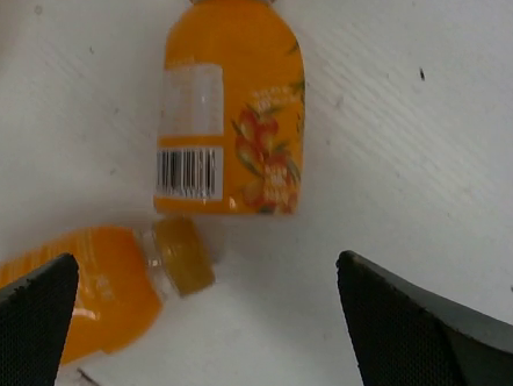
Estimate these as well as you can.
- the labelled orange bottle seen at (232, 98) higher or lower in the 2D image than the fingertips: Higher
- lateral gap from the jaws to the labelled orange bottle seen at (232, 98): Right: 0.3 inches
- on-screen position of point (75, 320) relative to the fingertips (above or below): Below
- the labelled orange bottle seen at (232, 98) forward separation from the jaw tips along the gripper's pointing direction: 2.1 inches
